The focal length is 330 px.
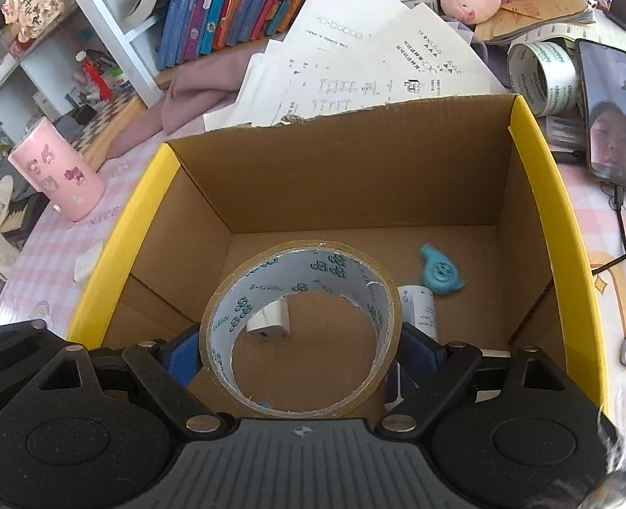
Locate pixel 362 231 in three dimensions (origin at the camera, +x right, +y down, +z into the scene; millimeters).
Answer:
(41, -19, 270)

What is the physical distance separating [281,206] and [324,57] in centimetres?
26.8

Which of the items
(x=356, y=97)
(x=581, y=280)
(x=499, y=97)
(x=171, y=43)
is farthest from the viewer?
(x=171, y=43)

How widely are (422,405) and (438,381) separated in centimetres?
1.2

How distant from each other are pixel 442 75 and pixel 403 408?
40.9cm

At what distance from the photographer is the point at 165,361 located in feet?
0.31

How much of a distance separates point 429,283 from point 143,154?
476mm

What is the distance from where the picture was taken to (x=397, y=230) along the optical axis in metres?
0.26

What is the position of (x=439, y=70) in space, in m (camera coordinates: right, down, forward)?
(0.161, -0.229, 0.353)

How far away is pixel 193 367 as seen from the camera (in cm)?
11.2

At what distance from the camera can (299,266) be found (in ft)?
0.51

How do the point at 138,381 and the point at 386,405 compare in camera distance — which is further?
the point at 386,405

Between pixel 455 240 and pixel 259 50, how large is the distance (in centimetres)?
38.6

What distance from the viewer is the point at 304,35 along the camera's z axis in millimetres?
394

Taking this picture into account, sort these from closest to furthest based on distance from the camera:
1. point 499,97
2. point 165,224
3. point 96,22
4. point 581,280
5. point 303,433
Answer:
point 303,433
point 581,280
point 499,97
point 165,224
point 96,22

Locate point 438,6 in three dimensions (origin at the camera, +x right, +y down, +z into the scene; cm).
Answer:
(18.8, -36.1, 36.4)

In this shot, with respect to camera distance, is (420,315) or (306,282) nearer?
(306,282)

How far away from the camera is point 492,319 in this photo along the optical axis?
202 millimetres

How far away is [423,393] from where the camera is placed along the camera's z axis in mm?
68

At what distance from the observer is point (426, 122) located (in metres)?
0.17

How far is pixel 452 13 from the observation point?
1.110ft

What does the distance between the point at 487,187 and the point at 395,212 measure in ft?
0.24

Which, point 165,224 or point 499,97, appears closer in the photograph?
point 499,97
